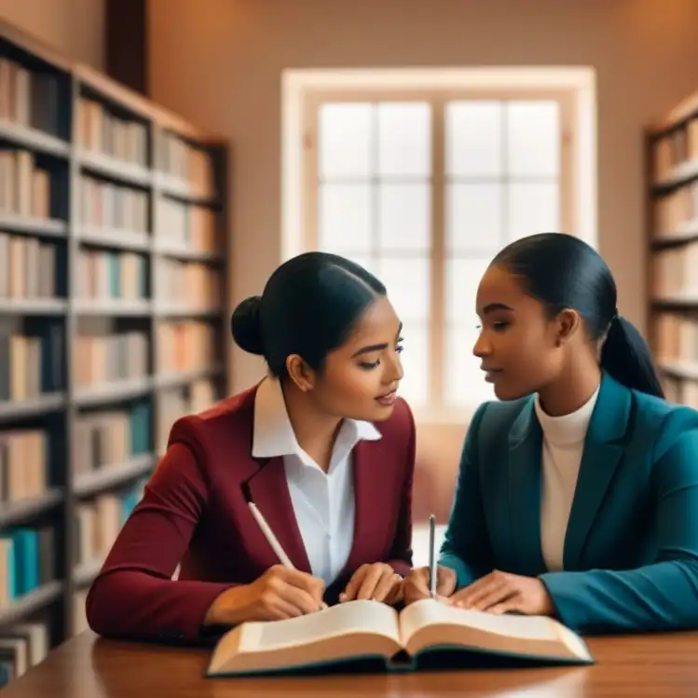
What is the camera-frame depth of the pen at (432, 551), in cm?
184.7
